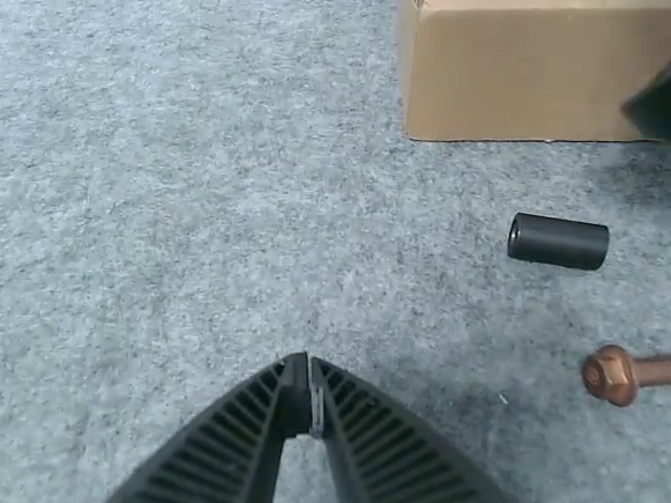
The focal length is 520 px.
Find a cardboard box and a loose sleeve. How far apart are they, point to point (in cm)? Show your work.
Cardboard box: at (515, 81), depth ~ 22.5 cm
Loose sleeve: at (558, 241), depth ~ 20.3 cm
Gap across the image ~ 7.1 cm
Depth gap = 22.5 - 20.3 = 2.2 cm
Straight-line distance = sqrt(gap across the image**2 + depth gap**2) = sqrt(7.1**2 + 2.2**2) = 7.4 cm
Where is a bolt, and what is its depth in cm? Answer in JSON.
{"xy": [641, 374], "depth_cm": 17.7}
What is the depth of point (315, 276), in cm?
21.4
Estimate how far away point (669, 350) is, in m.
0.193
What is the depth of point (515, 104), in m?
0.234
